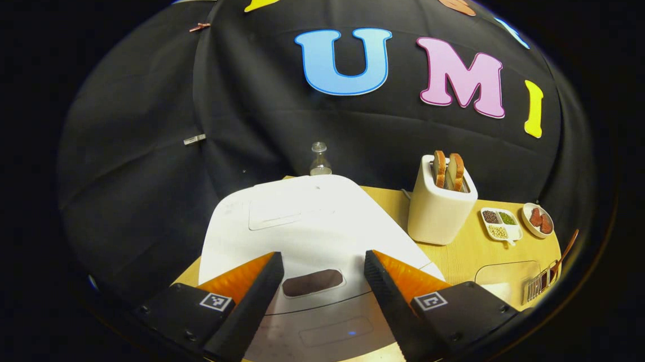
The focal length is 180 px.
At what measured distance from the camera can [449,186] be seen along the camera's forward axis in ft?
1.05

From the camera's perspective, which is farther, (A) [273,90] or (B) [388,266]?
(A) [273,90]

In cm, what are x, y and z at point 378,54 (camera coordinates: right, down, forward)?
(17.8, -45.2, 41.6)

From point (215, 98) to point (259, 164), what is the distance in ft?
1.34

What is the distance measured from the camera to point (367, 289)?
125 mm

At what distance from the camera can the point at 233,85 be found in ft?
1.89

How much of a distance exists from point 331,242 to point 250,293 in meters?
0.12

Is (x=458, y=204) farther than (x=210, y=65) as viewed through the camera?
No

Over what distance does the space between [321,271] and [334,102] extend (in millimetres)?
554

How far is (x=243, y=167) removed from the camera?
2.525 feet

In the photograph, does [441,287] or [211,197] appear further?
[211,197]

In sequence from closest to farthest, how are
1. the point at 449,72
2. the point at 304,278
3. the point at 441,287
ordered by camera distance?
the point at 441,287 → the point at 304,278 → the point at 449,72

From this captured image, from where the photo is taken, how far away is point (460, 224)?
29.5cm

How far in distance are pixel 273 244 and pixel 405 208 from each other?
1.423 ft

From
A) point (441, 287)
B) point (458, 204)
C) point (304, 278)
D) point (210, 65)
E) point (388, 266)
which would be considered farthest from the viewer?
point (210, 65)

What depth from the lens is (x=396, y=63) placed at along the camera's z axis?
0.42 meters

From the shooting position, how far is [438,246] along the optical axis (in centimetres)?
34.2

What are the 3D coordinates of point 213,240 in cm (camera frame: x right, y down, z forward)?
(-13.6, 8.5, 18.6)

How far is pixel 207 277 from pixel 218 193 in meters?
0.79

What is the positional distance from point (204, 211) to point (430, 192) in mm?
921

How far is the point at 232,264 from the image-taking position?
15.5 cm

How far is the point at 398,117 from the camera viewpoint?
511mm

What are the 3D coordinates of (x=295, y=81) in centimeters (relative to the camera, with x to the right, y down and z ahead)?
(-9.2, -39.0, 53.0)
